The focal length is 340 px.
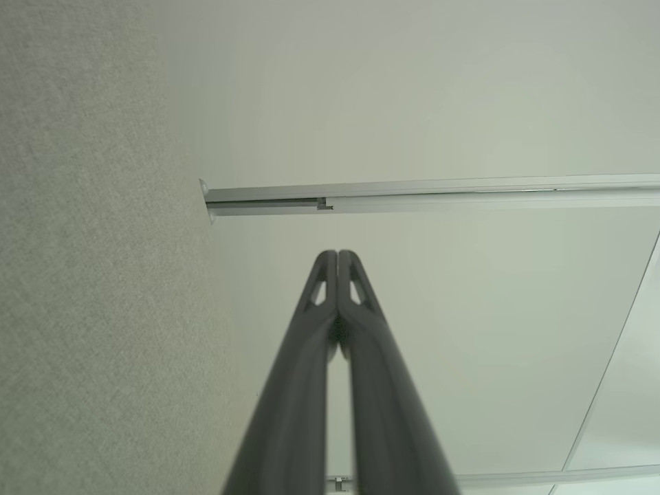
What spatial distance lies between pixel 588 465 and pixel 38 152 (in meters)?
1.595

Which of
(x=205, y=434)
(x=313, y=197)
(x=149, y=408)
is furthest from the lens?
(x=313, y=197)

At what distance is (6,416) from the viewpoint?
158 mm

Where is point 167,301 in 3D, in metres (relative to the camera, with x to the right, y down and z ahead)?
(-0.137, 0.046, 0.292)

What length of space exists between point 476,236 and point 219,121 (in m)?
0.585

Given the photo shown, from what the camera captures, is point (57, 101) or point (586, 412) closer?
point (57, 101)

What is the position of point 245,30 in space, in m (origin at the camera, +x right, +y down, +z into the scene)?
(-0.148, -0.378, 0.579)

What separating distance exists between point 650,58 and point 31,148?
0.869 metres

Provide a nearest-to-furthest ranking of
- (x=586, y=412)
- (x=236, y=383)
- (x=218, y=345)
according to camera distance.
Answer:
(x=218, y=345) → (x=236, y=383) → (x=586, y=412)

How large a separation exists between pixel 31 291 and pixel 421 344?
0.845 metres

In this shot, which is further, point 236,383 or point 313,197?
point 313,197

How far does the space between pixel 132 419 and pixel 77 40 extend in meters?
0.251

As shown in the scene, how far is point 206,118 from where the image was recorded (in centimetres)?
65.4

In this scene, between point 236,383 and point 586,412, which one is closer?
point 236,383

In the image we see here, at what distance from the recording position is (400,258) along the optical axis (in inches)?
30.36

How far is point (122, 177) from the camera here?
0.244 metres

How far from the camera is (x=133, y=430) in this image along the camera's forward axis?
0.797 ft

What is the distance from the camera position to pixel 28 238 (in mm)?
173

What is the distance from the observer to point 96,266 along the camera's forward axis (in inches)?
8.51

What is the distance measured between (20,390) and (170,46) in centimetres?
61.8

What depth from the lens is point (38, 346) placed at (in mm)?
176

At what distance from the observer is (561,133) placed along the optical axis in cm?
62.0

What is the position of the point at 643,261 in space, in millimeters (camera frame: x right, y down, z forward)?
(722, 33, 731)
